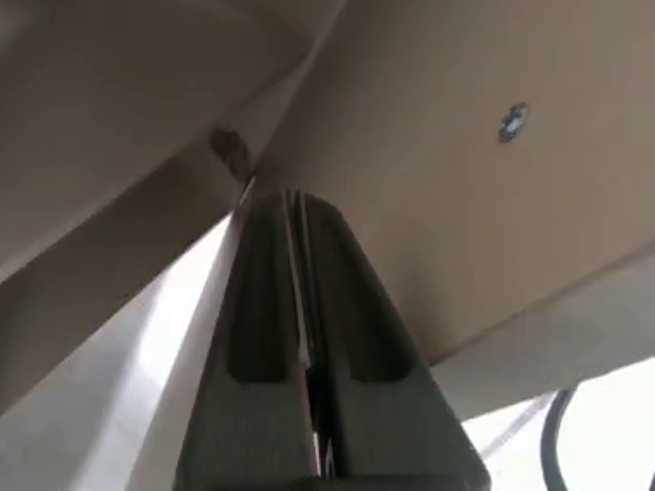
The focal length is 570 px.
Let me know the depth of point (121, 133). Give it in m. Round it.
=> 0.36 meters
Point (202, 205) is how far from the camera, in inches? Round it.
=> 26 inches
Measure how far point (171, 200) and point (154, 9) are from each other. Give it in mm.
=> 276 millimeters
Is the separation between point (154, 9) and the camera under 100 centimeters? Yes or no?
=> Yes
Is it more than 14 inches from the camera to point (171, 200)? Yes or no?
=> Yes
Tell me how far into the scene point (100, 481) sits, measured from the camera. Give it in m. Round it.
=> 0.62 meters
